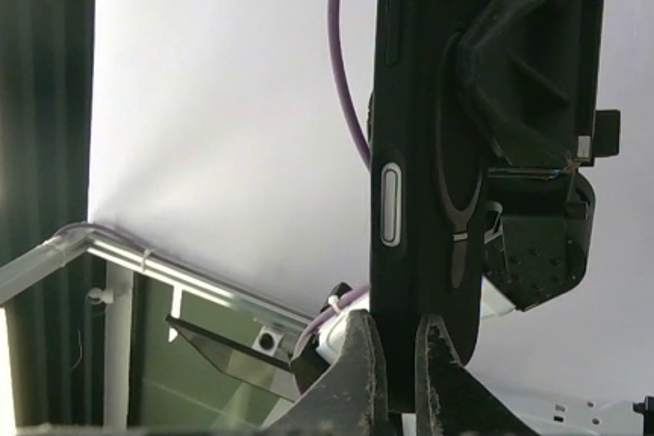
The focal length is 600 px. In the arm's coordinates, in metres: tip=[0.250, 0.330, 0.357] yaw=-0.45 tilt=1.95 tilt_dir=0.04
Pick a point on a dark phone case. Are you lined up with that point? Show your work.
Dark phone case: at (426, 273)
Going straight down, the gripper lands at: (403, 322)
Error right in the picture ≈ 0.014 m
Error up in the picture ≈ 0.000 m
Picture right, in the arm's axes = (cos(yaw), sin(yaw)) = (cos(-0.45), sin(-0.45)) = (0.900, -0.435)
Picture up, in the arm's axes = (-sin(yaw), cos(yaw)) = (0.435, 0.900)
Move = error right × picture right + error up × picture up = 0.014 × (0.900, -0.435) + 0.000 × (0.435, 0.900) = (0.013, -0.006) m
New position = tip + move = (0.250, 0.330) + (0.013, -0.006) = (0.263, 0.324) m
Distance to move = √(0.013² + (-0.006)²) = 0.014 m
Lined up (within 0.02 m)? 0.014 < 0.02, so yes
